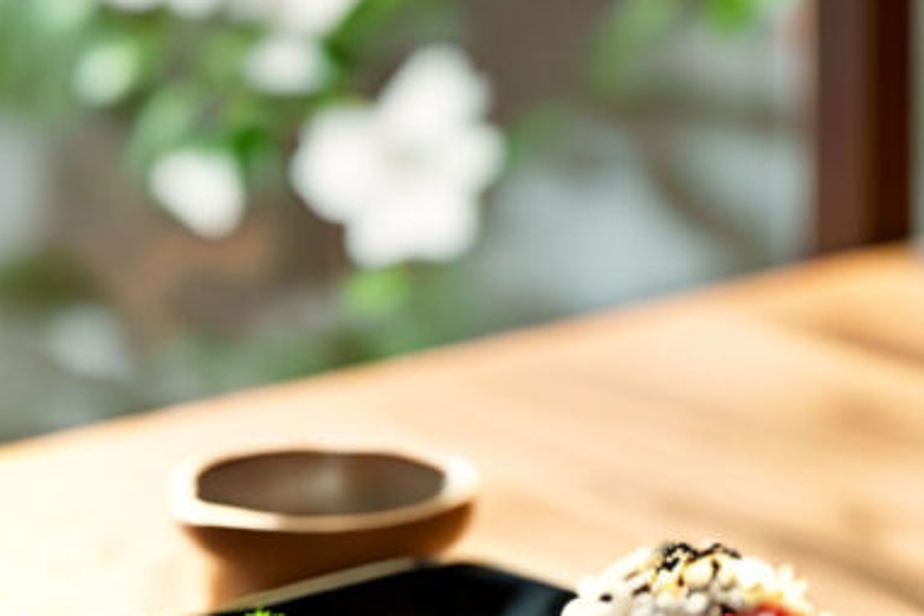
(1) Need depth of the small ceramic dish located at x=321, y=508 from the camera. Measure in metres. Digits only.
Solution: 0.950
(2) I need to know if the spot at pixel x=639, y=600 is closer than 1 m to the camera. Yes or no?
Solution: Yes
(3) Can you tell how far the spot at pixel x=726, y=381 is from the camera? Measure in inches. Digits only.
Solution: 46.3
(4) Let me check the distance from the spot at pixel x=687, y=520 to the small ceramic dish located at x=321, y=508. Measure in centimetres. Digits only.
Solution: 11.2
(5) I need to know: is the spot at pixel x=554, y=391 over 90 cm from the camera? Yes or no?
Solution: Yes
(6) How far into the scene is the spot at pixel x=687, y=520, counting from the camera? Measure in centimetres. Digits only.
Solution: 101.4
